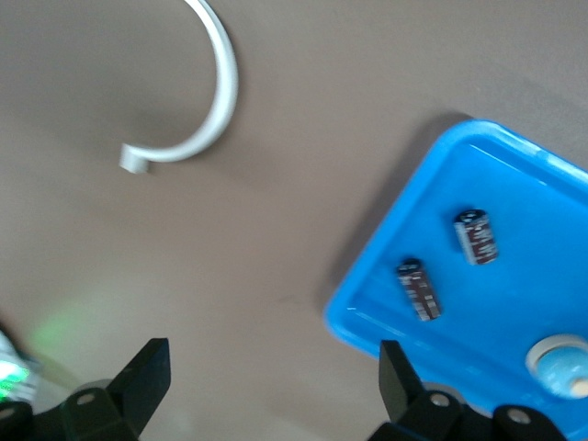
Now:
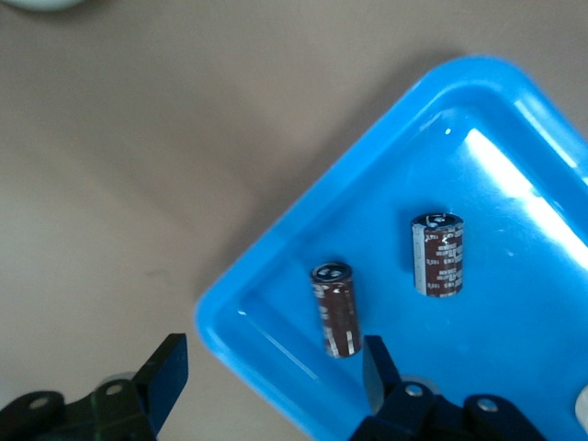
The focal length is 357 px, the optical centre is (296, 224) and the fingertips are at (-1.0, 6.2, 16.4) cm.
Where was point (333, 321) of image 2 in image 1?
[420, 297]
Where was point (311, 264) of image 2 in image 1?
[394, 264]
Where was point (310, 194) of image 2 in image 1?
[386, 223]
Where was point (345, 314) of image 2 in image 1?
[427, 291]
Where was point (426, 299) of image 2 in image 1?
[476, 268]
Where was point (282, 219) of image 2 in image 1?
[370, 242]
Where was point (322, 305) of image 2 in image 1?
[410, 289]
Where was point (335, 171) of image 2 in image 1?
[397, 204]
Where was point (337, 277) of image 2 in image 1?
[415, 268]
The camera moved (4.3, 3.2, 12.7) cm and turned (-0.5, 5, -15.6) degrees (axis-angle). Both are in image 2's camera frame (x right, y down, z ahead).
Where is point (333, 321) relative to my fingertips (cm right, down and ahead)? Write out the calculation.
Match in image 1: (420, 297)
Lens distortion: small
With the camera's turn undone = (420, 297) rotated by (0.5, -5, 15.6) degrees = (363, 318)
Parallax in x = 363 − 333 = 30 px
Pixels from centre = 363 − 296 = 67 px
Depth = (focal length × move right − pixels from centre × move ahead) / parallax = (357 × 4.3 − 67 × 12.7) / 30 = (1535.1 − 850.9) / 30 = 684.2 / 30 = 22.8 cm
Right of the camera = (x − centre x) × depth / focal length = (333 − 296) × 22.8 / 357 = 2.4 cm
Down from the camera = (y − centre y) × depth / focal length = (321 − 224) × 22.8 / 357 = 6.2 cm
From the fingertips = (right, down, depth) − fingertips = (2.4, 6.2, 22.8) − (-1.0, 6.2, 16.4) = (3.4, 0.0, 6.4) cm
Would the fingertips close on that exact spot? no
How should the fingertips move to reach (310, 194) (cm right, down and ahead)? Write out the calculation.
Match in image 1: (386, 223)
Lens distortion: small
With the camera's turn undone = (386, 223) rotated by (0.5, -5, 15.6) degrees = (351, 240)
Parallax in y = 240 − 194 = 46 px
Pixels from centre = 240 − 224 = 16 px
Depth = (focal length × move down − pixels from centre × move ahead) / parallax = (357 × 3.2 − 16 × 12.7) / 46 = (1142.4 − 203.2) / 46 = 939.2 / 46 = 20.4 cm
Right of the camera = (x − centre x) × depth / focal length = (310 − 296) × 20.4 / 357 = 0.8 cm
Down from the camera = (y − centre y) × depth / focal length = (194 − 224) × 20.4 / 357 = -1.7 cm
From the fingertips = (right, down, depth) − fingertips = (0.8, -1.7, 20.4) − (-1.0, 6.2, 16.4) = (1.8, -7.9, 4.0) cm
Would the fingertips close on that exact spot? no
